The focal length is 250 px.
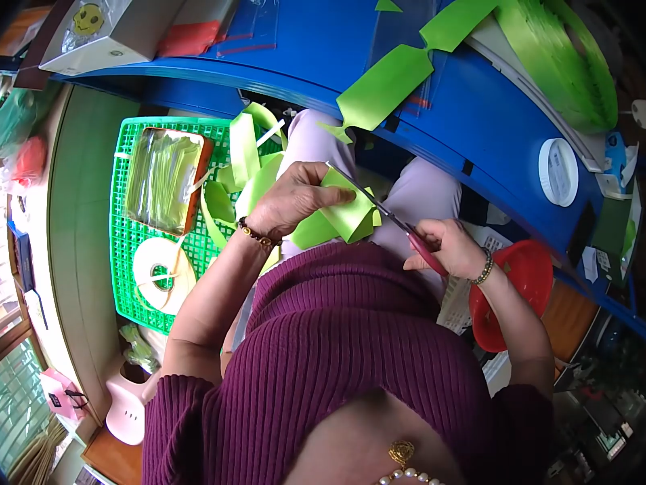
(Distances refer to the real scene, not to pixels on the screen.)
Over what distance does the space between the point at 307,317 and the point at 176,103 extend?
0.953m

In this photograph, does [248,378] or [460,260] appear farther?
[460,260]

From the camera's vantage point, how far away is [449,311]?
638 mm

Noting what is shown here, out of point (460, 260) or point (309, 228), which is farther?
point (309, 228)

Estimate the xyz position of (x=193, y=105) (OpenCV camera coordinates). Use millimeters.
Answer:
(-465, -507, 716)

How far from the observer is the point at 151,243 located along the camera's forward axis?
56.2 centimetres

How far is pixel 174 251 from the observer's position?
0.564 metres

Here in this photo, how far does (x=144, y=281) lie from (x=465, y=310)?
96.1cm

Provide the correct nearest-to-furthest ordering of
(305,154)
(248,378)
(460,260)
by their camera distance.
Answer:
(248,378)
(460,260)
(305,154)

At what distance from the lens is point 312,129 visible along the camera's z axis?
0.398m

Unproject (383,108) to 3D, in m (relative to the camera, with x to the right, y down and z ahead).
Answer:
(0.081, -0.180, 0.291)

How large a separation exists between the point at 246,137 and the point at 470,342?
0.859m

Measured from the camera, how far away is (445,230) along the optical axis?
0.287 m

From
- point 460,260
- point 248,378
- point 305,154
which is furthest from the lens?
point 305,154

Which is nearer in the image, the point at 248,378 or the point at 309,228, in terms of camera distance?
the point at 248,378

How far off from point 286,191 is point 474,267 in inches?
9.36

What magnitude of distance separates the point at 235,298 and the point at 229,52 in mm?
345

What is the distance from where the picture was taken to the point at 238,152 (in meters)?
0.511

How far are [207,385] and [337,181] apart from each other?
0.246 m

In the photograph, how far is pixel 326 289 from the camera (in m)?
0.294

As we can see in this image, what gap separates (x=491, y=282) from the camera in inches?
10.23

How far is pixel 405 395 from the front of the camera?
15.7 cm

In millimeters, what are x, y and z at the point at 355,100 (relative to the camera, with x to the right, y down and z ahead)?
(44, -187, 287)
